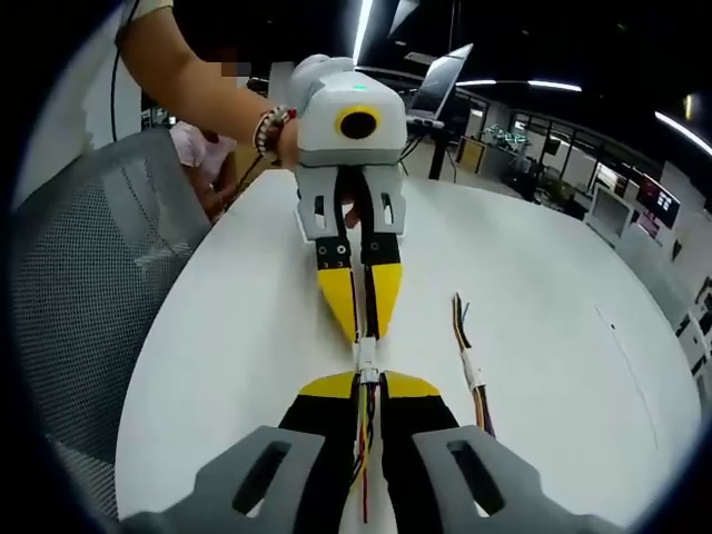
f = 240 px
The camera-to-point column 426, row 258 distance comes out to 27.5 cm.
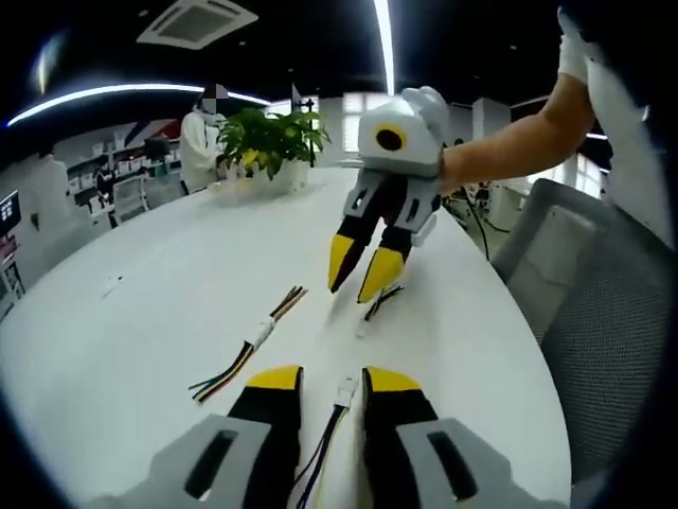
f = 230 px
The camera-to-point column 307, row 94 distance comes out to 477.5 cm.
